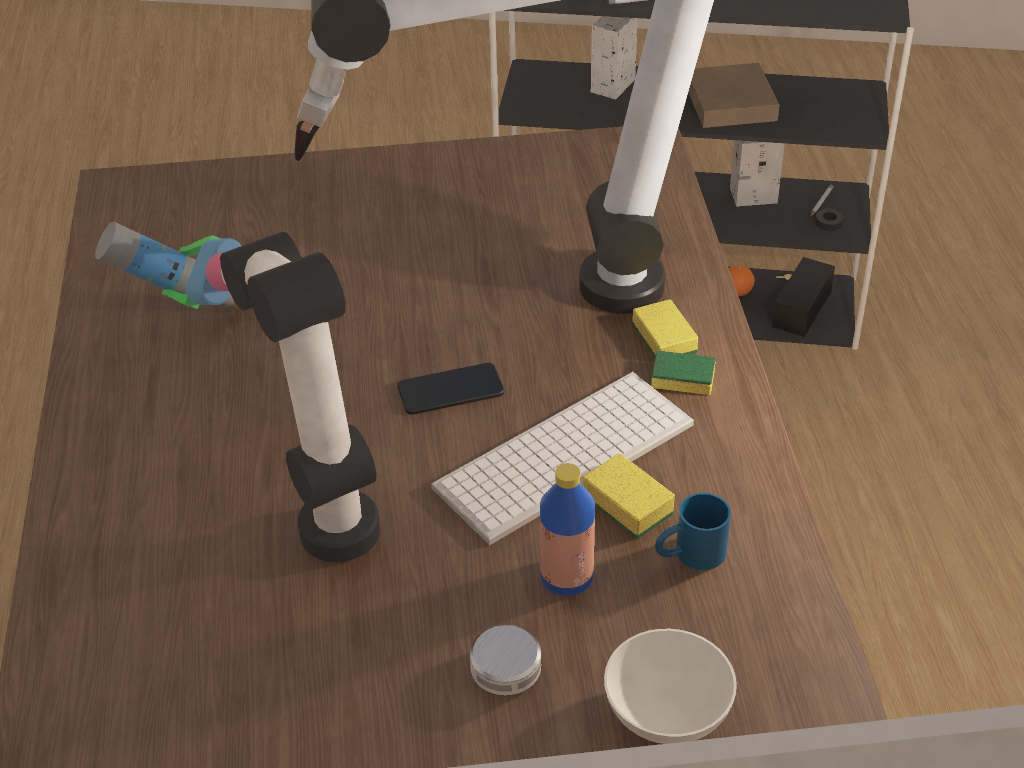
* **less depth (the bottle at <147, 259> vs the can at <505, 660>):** the can
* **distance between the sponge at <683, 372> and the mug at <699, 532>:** 0.35 metres
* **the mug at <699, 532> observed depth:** 1.93 metres
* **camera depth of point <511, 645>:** 1.85 metres
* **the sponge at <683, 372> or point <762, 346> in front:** the sponge at <683, 372>
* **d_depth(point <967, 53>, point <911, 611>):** 1.55 metres
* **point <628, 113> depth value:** 2.18 metres
